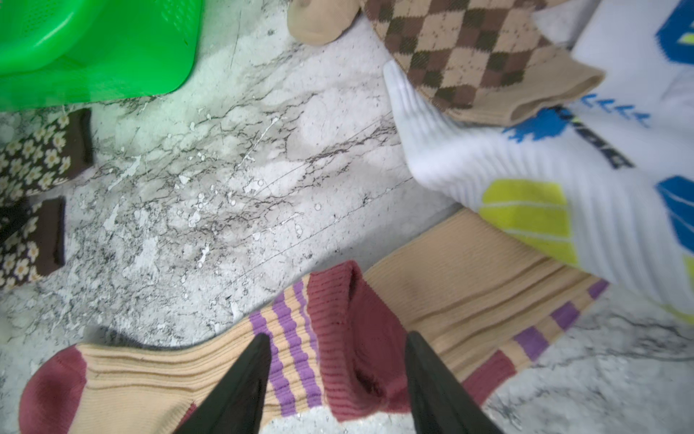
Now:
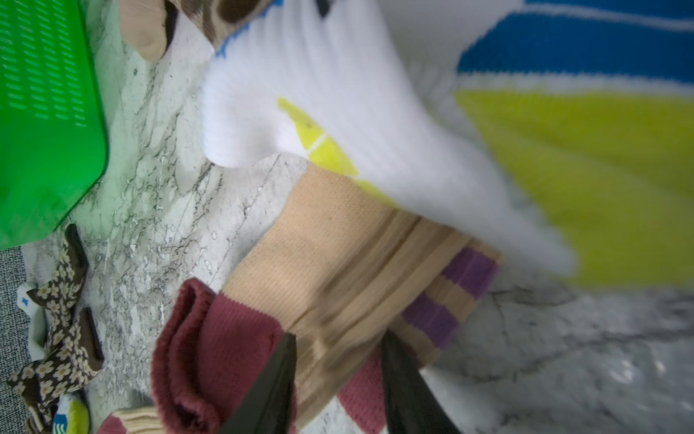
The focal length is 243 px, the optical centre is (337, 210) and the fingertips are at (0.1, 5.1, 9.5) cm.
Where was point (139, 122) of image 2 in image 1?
[255, 74]
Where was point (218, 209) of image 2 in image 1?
[332, 188]
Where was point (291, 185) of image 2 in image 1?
[422, 199]
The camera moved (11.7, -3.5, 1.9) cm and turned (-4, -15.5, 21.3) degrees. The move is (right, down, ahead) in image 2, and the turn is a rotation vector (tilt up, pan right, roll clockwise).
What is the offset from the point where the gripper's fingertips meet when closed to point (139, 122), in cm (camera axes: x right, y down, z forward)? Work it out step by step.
Match in image 1: (255, 74)
Lens distortion: small
Corrected for the turn = (255, 74) rotated by (4, 15.5, -21.3) degrees = (276, 89)
Shift in x = 276 − 139 = 137 px
Pixels from centre = 276 − 337 = -61 px
Depth = (focal length × move right − pixels from centre × move ahead) ÷ shift = (243 × 11.7 − (-61) × 1.9) ÷ 137 = (2843.1 − (-115.9)) ÷ 137 = 2959 ÷ 137 = 21.6 cm
Right of the camera ≈ -17.7 cm
Down from the camera ≈ -7.3 cm
From the fingertips = (right, down, depth) − fingertips = (-17.7, -7.3, 21.6) − (0.1, 5.1, 9.5) = (-17.8, -12.4, 12.1) cm
Between the fingers? no
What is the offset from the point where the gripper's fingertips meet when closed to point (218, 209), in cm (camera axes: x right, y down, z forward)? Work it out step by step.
Match in image 1: (332, 188)
Lens distortion: small
Corrected for the turn = (332, 188) rotated by (4, 15.5, -21.3) degrees = (386, 161)
Shift in x = 386 − 218 = 168 px
Pixels from centre = 386 − 337 = 49 px
Depth = (focal length × move right − pixels from centre × move ahead) ÷ shift = (243 × 11.7 − 49 × 1.9) ÷ 168 = (2843.1 − 93.1) ÷ 168 = 2750 ÷ 168 = 16.4 cm
Right of the camera = (x − centre x) × depth ÷ focal length = (218 − 337) × 16.4 ÷ 243 = -8.0 cm
Down from the camera = (y − centre y) × depth ÷ focal length = (209 − 210) × 16.4 ÷ 243 = -0.1 cm
From the fingertips = (right, down, depth) − fingertips = (-8.0, -0.1, 16.4) − (0.1, 5.1, 9.5) = (-8.1, -5.2, 6.9) cm
Between the fingers? no
